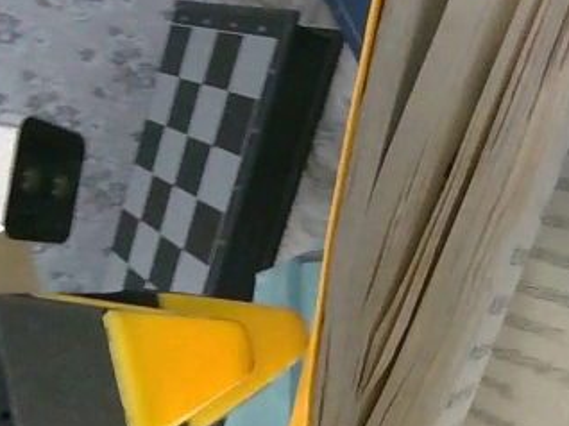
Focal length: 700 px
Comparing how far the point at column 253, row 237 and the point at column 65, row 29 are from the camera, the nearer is the point at column 253, row 237.
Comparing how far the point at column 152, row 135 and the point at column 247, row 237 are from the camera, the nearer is the point at column 247, row 237.
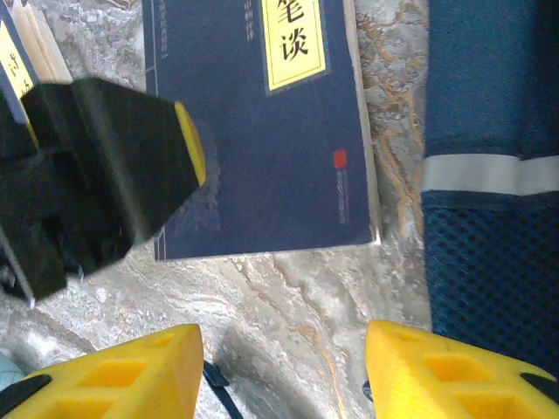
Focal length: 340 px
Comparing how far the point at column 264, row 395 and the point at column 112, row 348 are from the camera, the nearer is the point at column 112, row 348.
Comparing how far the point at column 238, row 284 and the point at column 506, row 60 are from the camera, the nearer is the point at column 506, row 60.
